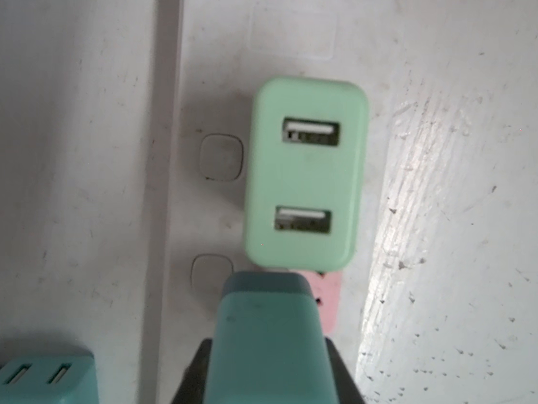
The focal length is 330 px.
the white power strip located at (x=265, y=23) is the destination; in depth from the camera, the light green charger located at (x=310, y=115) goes farther
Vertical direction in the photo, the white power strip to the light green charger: down.
